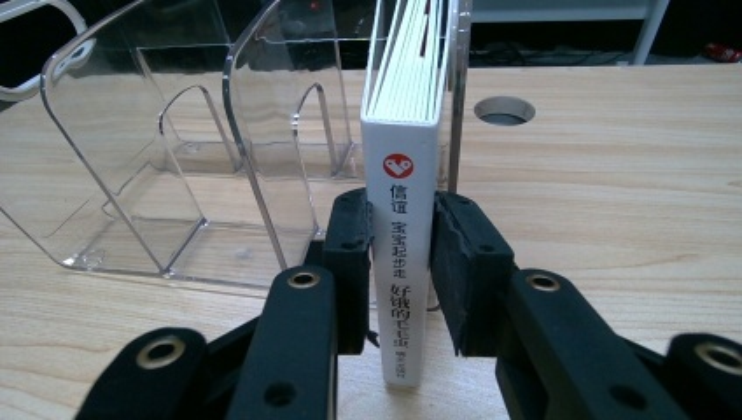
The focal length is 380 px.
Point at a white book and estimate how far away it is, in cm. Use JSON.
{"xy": [403, 217], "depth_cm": 9.6}
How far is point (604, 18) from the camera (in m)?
1.478
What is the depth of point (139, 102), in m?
0.193
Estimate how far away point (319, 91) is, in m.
0.227
